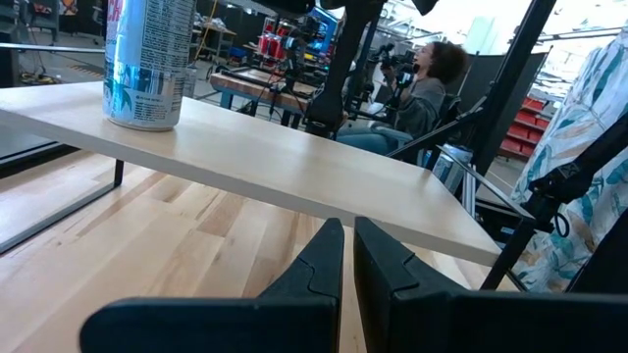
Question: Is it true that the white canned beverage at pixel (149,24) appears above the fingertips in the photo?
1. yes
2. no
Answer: 1

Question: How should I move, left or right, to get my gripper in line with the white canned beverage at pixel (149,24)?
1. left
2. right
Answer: 1

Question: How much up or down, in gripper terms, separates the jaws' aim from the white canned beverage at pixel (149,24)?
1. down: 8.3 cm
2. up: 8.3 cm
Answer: 2

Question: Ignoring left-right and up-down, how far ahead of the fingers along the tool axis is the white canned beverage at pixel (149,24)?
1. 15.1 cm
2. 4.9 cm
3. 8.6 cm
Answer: 1

